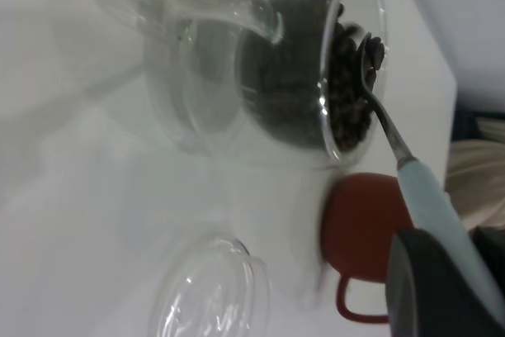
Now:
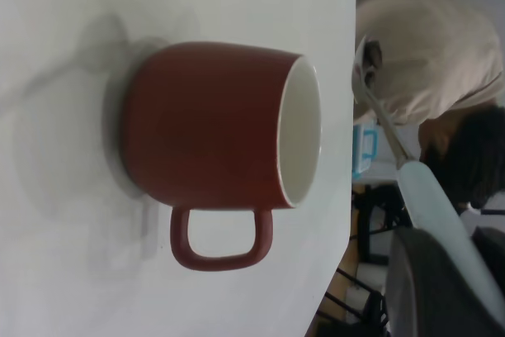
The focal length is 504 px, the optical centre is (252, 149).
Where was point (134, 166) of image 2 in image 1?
[330, 239]
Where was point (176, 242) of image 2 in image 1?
[339, 300]
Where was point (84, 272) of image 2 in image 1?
[291, 298]
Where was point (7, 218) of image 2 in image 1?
[277, 244]
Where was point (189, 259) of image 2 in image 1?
[348, 313]
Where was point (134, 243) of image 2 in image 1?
[311, 295]
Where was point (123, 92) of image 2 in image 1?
[327, 194]
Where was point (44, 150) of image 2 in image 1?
[296, 214]
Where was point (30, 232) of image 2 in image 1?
[281, 258]
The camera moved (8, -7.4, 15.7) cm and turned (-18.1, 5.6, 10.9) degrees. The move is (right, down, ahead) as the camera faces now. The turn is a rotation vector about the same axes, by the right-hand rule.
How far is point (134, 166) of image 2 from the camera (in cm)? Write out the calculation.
In image 1: (330, 239)
Lens distortion: small
Corrected for the turn = (330, 239) rotated by (18.1, -5.6, -10.9) degrees = (280, 68)
Parallax in x = 280 - 134 = 146 px
Pixels from centre = 280 - 252 = 28 px
Depth = (focal length * move right - pixels from centre * move ahead) / parallax = (504 * 8 - 28 * 15.7) / 146 = (4032 - 439.6) / 146 = 3592.4 / 146 = 24.6 cm
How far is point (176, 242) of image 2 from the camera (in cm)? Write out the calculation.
In image 1: (339, 300)
Lens distortion: small
Corrected for the turn = (339, 300) rotated by (18.1, -5.6, -10.9) degrees = (297, 123)
Parallax in x = 297 - 176 = 121 px
Pixels from centre = 297 - 252 = 45 px
Depth = (focal length * move right - pixels from centre * move ahead) / parallax = (504 * 8 - 45 * 15.7) / 121 = (4032 - 706.5) / 121 = 3325.5 / 121 = 27.5 cm
